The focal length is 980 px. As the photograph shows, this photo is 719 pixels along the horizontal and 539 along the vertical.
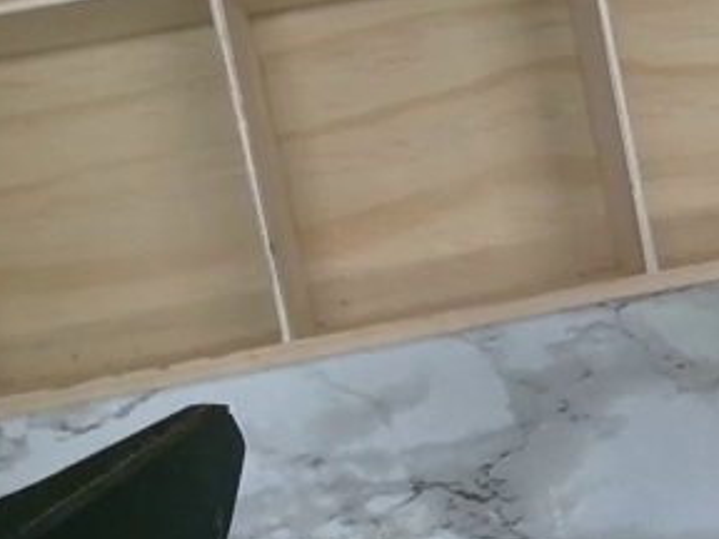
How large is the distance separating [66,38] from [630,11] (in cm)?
18.4

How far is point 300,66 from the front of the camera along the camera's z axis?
34.1 cm

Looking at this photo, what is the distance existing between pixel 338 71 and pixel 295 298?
0.265 feet

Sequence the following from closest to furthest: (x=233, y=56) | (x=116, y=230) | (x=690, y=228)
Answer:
(x=233, y=56)
(x=690, y=228)
(x=116, y=230)

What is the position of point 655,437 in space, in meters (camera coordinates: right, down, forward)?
(0.105, 0.060, 0.334)

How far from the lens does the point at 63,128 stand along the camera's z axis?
0.35 metres

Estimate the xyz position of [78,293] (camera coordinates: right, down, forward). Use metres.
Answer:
(-0.092, 0.009, 0.349)

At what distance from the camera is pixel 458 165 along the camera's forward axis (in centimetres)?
33.5

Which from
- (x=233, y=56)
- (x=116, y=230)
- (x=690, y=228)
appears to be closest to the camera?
(x=233, y=56)

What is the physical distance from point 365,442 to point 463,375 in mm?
41

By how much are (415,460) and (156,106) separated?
14.8 centimetres

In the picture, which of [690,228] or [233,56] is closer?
[233,56]

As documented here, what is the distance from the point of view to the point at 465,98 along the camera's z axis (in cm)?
33.5

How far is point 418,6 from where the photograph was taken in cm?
33.5

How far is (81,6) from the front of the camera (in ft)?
1.01

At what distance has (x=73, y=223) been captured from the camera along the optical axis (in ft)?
1.14

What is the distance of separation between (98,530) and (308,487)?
9.47 inches

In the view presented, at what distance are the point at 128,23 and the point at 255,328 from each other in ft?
0.34

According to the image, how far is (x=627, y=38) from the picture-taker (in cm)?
32.6

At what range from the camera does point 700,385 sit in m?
0.33

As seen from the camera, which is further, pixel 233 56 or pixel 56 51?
pixel 56 51

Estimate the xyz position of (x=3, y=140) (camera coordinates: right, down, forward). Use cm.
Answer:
(-11.5, -4.2, 34.9)
